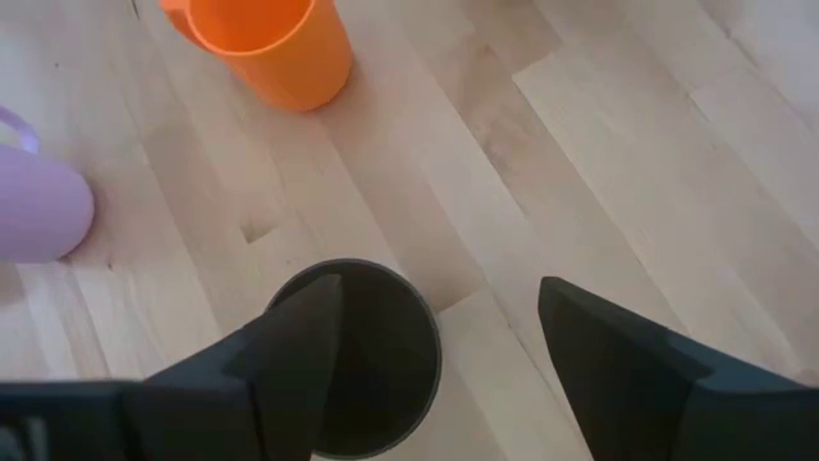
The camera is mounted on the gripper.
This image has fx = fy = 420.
L/R offset from the fingertips to the orange mug @ <300, 51> = Left 7.6 centimetres.
the lilac mug @ <46, 199> lateral side vs the fingertips = Left.
the orange mug @ <300, 51> vert. offset from the gripper axis, wrist cam = Up 6.9 centimetres.
end effector tip to the handle @ <30, 140> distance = 38.8 centimetres.
the orange mug @ <300, 51> ahead of fingertips along the approach axis = 17.3 centimetres.
